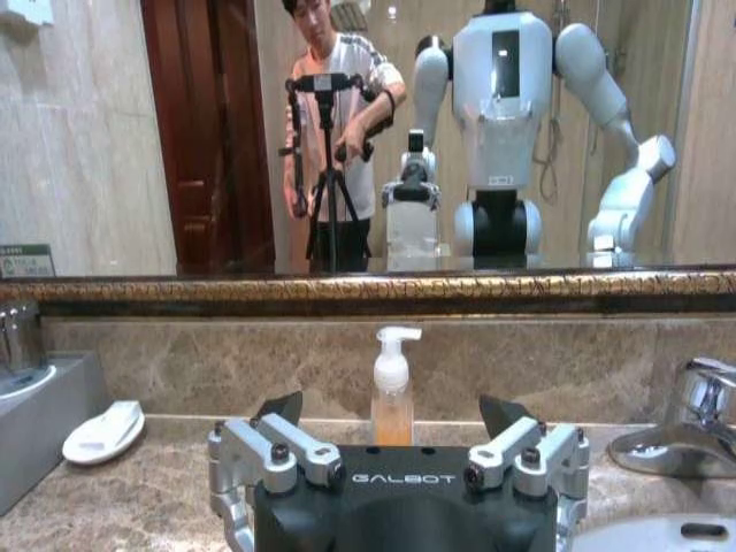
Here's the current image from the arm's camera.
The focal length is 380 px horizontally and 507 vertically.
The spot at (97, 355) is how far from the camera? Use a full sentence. The distance between the lens and the spot at (97, 355) is 58.0 centimeters.
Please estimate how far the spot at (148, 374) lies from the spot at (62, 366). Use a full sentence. The 3D distance between the spot at (148, 374) and the spot at (62, 366) comes to 11.0 centimeters.
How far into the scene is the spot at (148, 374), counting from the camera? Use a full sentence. The estimated depth of the spot at (148, 374) from the camera is 58.2 centimeters.
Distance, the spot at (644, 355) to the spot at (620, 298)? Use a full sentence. Going straight from the spot at (644, 355) to the spot at (620, 298) covers 7.4 centimeters.
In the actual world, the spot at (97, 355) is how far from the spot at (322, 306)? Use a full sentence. The vector from the spot at (97, 355) to the spot at (322, 306) has a length of 36.5 centimeters.
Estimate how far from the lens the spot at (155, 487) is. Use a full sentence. The scene depth at the spot at (155, 487) is 47.0 centimeters.
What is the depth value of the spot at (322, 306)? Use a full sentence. The spot at (322, 306) lies at roughly 53.3 centimeters from the camera.
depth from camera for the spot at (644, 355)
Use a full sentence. From the lens, the spot at (644, 355) is about 50.9 centimeters away.
